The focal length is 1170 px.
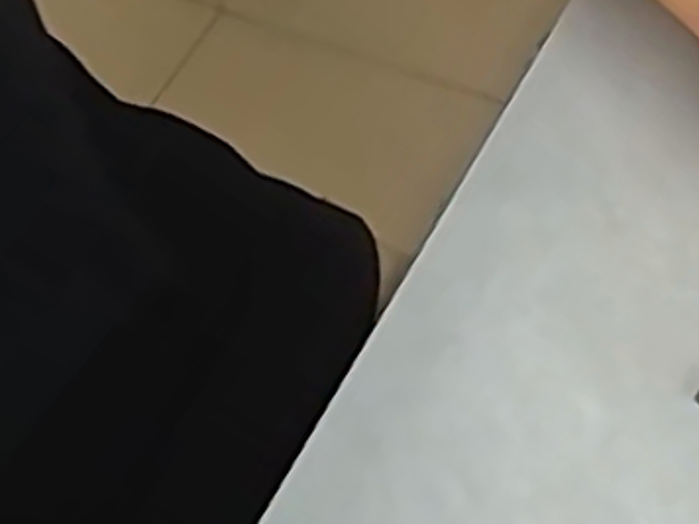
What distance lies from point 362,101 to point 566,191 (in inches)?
41.95

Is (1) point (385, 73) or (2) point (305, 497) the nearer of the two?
(2) point (305, 497)

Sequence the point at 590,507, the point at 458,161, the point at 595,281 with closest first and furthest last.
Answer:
1. the point at 590,507
2. the point at 595,281
3. the point at 458,161

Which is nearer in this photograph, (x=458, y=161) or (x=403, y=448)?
(x=403, y=448)

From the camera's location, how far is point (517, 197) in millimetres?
290

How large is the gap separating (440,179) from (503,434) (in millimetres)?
1036

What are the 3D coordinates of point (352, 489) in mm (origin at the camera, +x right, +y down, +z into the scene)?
(1, 51, 263)

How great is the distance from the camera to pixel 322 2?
4.413ft

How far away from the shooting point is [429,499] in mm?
259

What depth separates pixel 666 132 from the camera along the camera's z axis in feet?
0.977

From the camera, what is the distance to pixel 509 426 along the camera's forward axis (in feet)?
0.864

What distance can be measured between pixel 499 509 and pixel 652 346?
53 millimetres

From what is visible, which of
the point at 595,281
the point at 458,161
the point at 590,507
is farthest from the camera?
the point at 458,161

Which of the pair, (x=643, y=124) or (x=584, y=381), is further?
(x=643, y=124)

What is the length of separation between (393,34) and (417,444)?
43.70 inches

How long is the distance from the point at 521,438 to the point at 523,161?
0.073m

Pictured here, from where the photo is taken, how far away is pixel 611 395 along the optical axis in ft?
0.860

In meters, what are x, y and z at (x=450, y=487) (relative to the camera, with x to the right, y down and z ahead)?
(0.022, 0.050, 0.259)

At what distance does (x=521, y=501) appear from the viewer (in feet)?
0.834

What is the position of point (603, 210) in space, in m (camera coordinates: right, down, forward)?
(0.063, -0.013, 0.286)

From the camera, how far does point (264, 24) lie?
1.355m

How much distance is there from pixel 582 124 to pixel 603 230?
33 millimetres

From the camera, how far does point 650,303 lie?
272 mm
